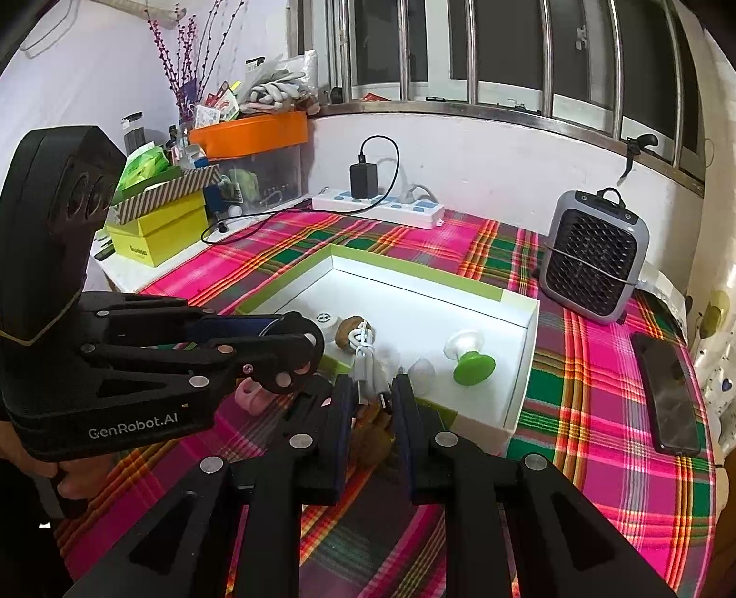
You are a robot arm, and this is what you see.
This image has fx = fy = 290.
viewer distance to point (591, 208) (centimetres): 22
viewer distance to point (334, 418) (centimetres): 9
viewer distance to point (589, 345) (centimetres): 23
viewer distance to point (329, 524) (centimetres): 13
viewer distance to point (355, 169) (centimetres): 49
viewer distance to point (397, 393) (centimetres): 11
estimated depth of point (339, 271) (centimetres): 35
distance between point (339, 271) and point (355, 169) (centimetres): 25
